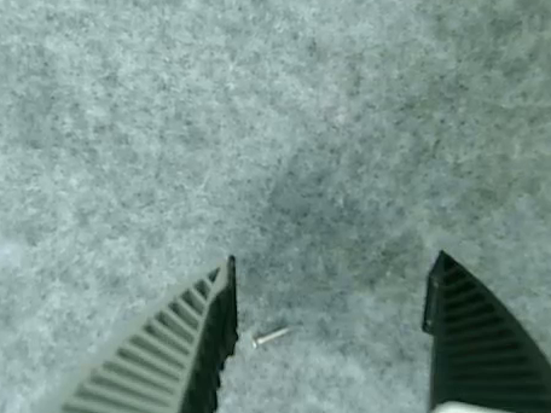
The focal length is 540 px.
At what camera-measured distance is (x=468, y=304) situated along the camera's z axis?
105 millimetres

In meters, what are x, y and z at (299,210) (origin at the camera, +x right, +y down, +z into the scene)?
(0.006, 0.001, 0.132)

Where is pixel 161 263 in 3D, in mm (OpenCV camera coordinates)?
(-28, 14, 134)

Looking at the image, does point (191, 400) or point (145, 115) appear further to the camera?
point (145, 115)

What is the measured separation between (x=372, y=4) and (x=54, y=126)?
7.9 centimetres

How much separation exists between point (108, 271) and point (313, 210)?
5.2cm

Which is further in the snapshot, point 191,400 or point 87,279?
point 87,279

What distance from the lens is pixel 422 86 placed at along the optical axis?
12.7cm

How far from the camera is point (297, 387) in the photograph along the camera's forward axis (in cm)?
14.0

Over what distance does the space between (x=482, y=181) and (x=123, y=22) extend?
93 mm

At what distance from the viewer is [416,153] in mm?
130

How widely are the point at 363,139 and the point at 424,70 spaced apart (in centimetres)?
2.2

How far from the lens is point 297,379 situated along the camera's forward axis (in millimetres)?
140

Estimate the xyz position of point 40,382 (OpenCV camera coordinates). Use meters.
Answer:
(-0.058, 0.043, 0.139)

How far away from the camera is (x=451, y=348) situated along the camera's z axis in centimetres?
9.4

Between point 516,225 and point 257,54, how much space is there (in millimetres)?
76

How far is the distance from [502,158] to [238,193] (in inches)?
2.54

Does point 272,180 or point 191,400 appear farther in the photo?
point 272,180

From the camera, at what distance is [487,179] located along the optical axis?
0.132 m

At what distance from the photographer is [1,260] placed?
0.133 meters

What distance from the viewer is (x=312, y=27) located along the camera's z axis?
0.408 ft
